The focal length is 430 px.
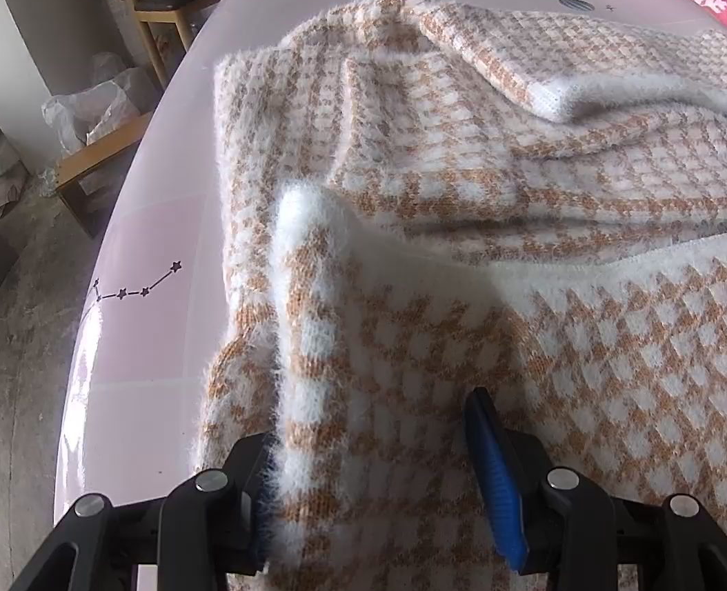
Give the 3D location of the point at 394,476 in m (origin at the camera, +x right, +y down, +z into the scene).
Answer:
(0.007, 0.044, 0.097)

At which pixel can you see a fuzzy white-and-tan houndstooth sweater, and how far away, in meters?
(592, 342), 0.114 meters

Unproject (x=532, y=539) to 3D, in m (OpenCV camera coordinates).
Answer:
(0.030, 0.044, 0.063)

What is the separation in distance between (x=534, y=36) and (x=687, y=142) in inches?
4.02

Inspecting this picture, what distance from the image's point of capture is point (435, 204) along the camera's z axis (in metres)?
0.139

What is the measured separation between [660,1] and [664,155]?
38.8cm

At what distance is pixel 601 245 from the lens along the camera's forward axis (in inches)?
5.18

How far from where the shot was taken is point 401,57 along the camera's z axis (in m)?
0.193

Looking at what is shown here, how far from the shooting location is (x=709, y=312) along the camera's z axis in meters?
0.109

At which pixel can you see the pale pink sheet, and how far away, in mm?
(158, 245), 189 mm

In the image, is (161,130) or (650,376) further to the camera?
(161,130)

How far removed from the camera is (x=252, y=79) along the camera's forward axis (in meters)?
0.205

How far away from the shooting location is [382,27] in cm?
21.6

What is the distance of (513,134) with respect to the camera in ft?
0.515

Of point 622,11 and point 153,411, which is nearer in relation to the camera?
point 153,411

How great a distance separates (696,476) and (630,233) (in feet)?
0.290

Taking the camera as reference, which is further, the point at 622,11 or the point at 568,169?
the point at 622,11

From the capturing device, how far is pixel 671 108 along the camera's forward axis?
14.6 centimetres

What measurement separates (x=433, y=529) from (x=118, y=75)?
159.6 centimetres
